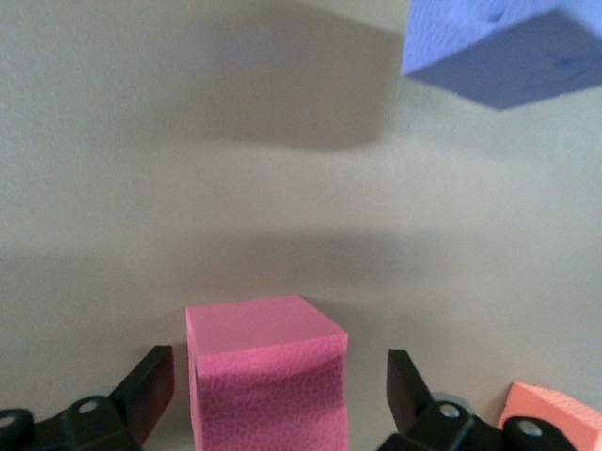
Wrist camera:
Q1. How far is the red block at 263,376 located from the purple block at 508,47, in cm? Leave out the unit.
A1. 13.9

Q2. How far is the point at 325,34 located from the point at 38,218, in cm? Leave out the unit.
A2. 15.8

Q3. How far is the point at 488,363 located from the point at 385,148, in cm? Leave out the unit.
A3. 16.8

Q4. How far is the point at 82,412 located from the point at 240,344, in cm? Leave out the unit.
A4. 5.1

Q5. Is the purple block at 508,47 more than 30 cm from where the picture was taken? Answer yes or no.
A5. No.

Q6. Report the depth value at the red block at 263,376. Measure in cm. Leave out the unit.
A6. 13.1

